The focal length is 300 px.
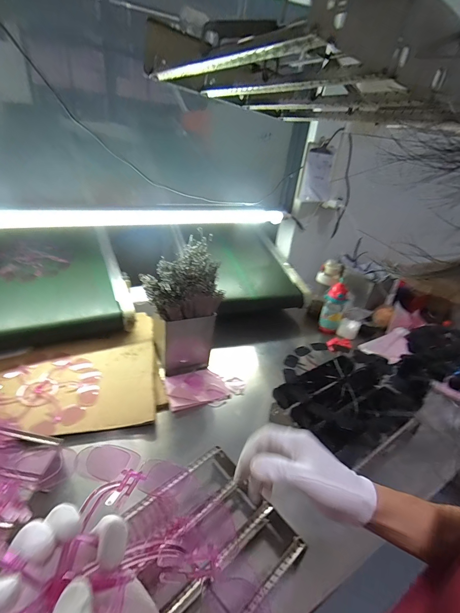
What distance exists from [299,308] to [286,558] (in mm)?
903

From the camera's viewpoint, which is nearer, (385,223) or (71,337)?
(71,337)

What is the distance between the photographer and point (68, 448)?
0.68m

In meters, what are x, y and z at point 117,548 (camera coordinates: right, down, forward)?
(-0.087, 0.186, 0.229)

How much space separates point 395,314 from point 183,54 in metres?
1.19

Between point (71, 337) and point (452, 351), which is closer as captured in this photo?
point (71, 337)

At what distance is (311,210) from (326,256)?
0.23m

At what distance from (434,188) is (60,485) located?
1263 mm

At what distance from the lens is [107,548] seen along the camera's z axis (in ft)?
0.74

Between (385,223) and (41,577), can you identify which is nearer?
(41,577)

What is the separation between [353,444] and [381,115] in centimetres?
65.6

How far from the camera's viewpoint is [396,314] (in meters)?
1.25

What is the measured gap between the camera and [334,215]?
136.7cm

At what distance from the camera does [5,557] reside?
217 millimetres

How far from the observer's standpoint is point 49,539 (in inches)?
8.63

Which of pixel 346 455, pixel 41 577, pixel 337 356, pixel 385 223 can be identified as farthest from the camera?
pixel 385 223

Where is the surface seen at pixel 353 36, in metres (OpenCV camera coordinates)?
(0.091, -0.199, 0.219)

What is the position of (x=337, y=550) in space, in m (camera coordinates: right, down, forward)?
(0.202, 0.457, 0.558)

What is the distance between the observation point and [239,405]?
2.809 feet

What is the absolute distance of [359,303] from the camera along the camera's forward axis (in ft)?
4.18

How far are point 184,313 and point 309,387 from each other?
0.39m

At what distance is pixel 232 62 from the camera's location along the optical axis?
0.27m

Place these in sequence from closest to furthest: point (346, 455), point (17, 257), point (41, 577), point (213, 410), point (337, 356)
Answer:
1. point (41, 577)
2. point (346, 455)
3. point (213, 410)
4. point (337, 356)
5. point (17, 257)
